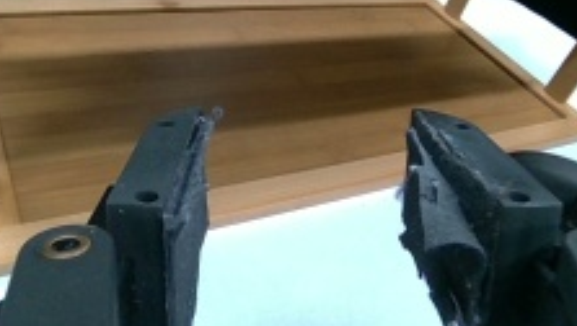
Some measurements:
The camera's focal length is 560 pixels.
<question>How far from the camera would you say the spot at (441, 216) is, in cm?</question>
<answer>around 8.6cm</answer>
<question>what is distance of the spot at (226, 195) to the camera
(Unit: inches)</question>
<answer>around 12.0in</answer>
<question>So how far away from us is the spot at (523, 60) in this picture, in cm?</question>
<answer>around 55.8cm</answer>
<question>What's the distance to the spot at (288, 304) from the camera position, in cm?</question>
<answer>around 27.7cm</answer>
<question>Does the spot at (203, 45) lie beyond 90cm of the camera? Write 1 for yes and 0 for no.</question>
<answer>0</answer>
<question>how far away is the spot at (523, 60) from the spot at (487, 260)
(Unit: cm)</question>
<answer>around 53.4cm</answer>
